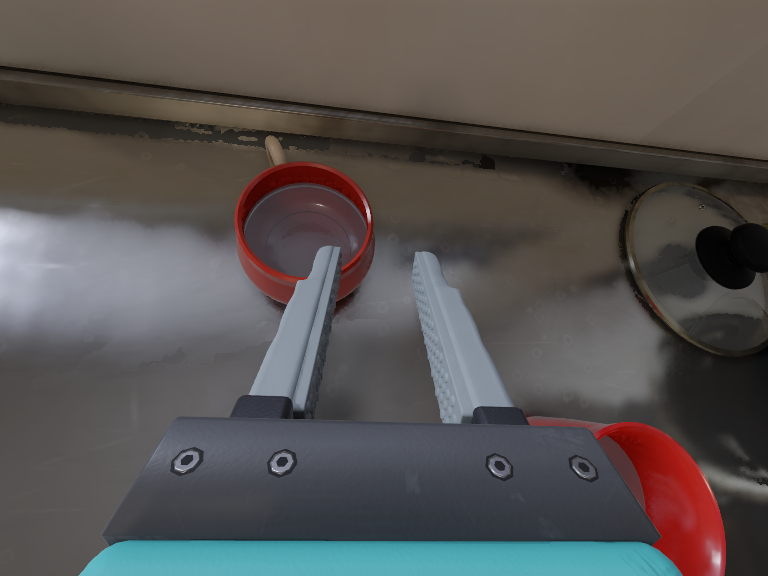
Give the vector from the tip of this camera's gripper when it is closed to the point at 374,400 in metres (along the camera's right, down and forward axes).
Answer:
(-0.004, 0.105, 0.096)

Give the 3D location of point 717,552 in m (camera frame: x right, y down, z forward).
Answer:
(0.194, 0.153, 0.187)

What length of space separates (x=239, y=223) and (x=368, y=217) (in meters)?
0.09

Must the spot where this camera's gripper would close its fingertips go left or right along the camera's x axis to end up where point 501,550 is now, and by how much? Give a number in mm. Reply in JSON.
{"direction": "right", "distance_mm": 20}

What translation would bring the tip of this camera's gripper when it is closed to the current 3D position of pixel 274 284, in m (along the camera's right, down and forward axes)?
(-0.070, 0.010, 0.050)

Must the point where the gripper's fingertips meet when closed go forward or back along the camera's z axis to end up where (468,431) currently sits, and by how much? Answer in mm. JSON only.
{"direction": "back", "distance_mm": 106}

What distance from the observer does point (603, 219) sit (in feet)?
1.20

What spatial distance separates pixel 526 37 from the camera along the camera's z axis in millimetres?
247

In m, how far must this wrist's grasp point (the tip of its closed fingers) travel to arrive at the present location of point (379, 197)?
0.17

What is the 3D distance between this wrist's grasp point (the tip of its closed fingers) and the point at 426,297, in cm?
4.7

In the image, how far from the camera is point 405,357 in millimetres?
279

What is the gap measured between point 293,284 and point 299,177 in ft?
0.29

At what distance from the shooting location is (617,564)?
0.04m

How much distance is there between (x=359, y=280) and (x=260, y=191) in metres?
0.10

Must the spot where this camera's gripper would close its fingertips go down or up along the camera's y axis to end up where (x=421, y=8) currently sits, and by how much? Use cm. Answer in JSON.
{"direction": "up", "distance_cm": 18.3}

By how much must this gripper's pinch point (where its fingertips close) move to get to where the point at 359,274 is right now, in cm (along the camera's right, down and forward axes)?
(-1.5, 0.3, 7.1)

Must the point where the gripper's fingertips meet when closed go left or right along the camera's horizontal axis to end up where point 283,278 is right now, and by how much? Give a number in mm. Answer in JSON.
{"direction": "left", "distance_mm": 60}

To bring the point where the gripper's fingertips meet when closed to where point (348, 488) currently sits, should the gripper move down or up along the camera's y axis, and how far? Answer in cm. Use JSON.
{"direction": "down", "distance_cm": 4.4}

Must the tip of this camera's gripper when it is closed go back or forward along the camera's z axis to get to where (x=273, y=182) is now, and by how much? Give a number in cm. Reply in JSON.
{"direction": "forward", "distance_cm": 6.9}

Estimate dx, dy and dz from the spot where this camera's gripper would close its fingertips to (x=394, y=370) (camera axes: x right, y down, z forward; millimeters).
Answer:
(12, 83, 106)
